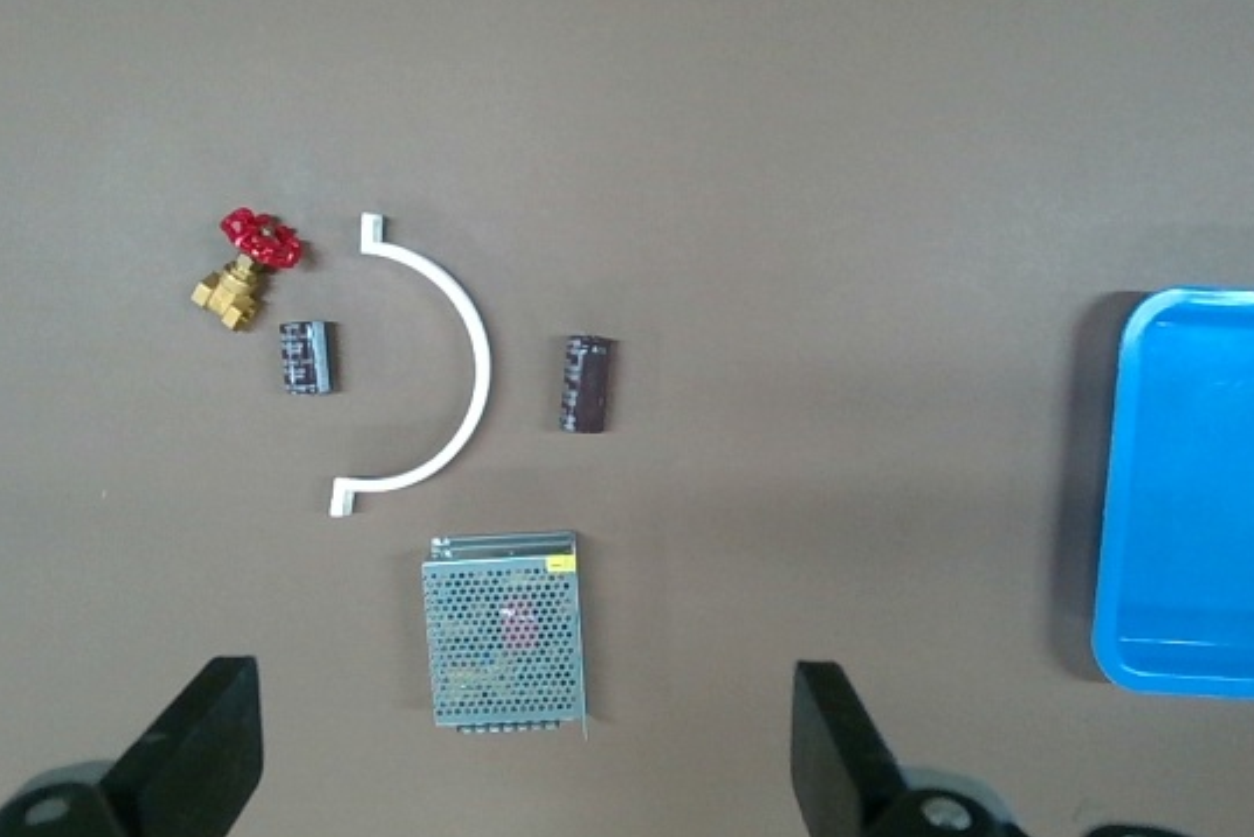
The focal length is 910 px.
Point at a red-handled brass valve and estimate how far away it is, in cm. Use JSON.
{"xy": [266, 243], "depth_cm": 55.7}
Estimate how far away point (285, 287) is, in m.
0.601
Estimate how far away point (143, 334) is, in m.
0.604
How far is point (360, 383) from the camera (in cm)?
60.5
